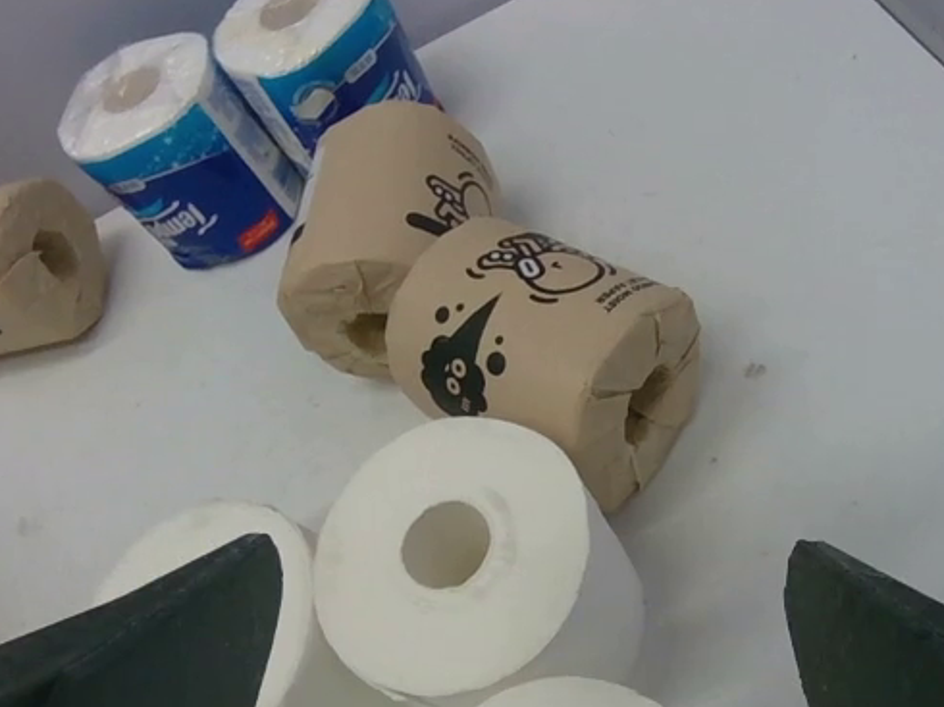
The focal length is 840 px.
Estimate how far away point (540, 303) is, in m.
0.346
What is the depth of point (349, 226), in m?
0.400
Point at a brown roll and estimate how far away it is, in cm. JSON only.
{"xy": [544, 341], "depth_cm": 33.7}
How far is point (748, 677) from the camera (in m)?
0.354
